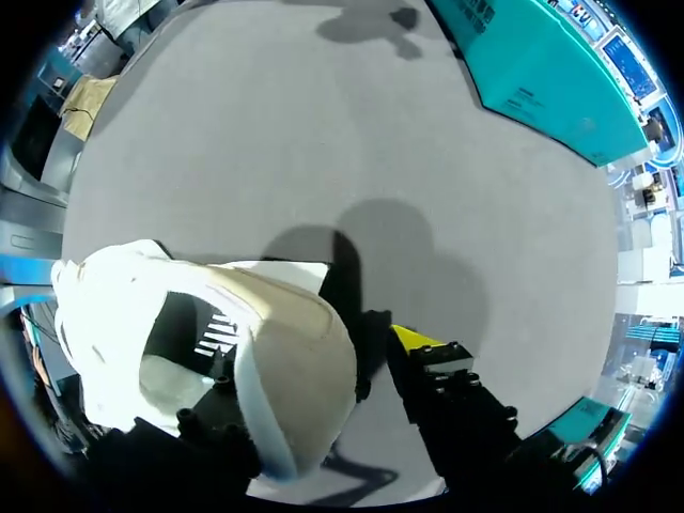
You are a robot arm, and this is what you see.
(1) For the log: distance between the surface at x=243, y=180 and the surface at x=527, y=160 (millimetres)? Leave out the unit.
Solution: 275
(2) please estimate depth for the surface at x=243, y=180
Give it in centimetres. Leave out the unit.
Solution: 15.7
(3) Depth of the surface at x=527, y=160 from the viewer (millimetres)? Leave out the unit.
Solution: 172
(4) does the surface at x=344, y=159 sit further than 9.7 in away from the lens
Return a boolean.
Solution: False
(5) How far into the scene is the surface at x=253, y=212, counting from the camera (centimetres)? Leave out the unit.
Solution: 15.5
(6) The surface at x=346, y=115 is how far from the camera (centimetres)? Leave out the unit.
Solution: 16.5
